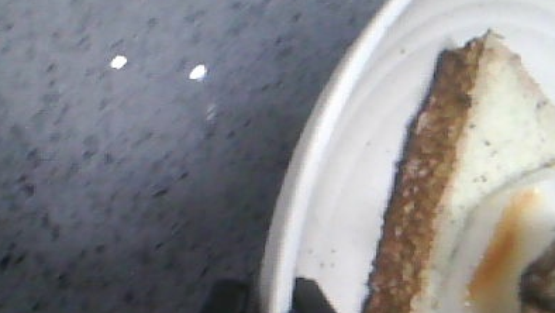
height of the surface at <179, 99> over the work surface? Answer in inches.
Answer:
About 0.0 inches.
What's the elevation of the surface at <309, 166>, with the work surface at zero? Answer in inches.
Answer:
About 3.1 inches.
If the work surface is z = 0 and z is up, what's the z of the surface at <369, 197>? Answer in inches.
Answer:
About 1.9 inches.
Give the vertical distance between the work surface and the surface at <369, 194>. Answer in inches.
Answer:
About 1.9 inches.
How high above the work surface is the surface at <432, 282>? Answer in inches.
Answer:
About 2.3 inches.
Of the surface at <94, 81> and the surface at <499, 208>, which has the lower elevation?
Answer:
The surface at <94, 81>.
